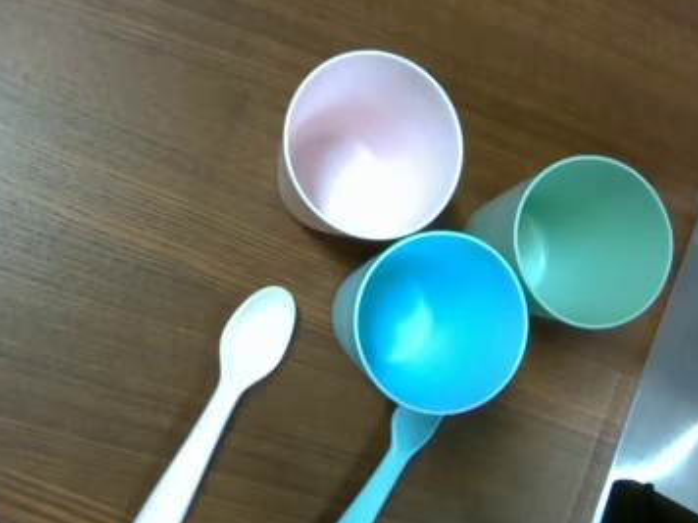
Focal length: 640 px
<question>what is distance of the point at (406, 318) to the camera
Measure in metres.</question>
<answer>Roughly 0.345m</answer>
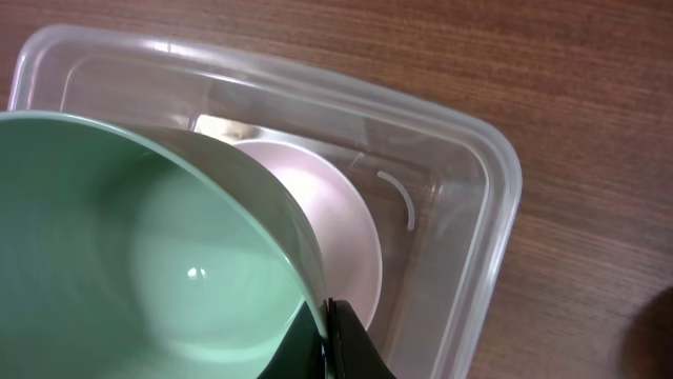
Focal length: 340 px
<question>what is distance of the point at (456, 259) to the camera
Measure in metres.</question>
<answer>Roughly 0.199m</answer>
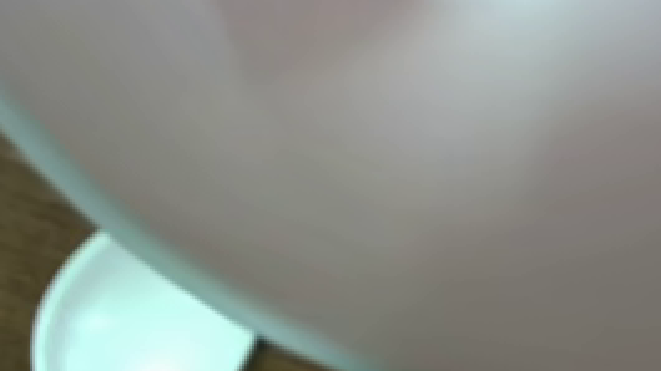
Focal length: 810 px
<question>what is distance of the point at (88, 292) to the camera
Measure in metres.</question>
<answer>Roughly 0.133m</answer>
